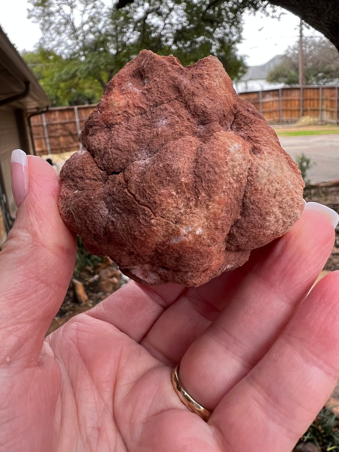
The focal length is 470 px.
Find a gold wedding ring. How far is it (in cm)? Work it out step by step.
Pixel: (188, 397)
Edge pixels: (172, 371), (206, 421)
Size in the image = sqrt((206 - 172)**2 + (421 - 371)**2) = 60 px
Physical size ~ 2.0 cm
Distance from the camera = focal length * physical size / size in the image = 470 * 2.0 / 60 = 15.7 cm
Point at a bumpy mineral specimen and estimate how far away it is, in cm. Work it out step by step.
Pixel: (178, 175)
Edge pixels: (84, 130), (289, 227)
Size in the image = sqrt((289 - 84)**2 + (227 - 130)**2) = 227 px
Physical size ~ 6.9 cm
Distance from the camera = focal length * physical size / size in the image = 470 * 6.9 / 227 = 14.3 cm
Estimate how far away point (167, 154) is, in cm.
13.9
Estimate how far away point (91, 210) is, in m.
0.14
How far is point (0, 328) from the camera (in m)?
0.14
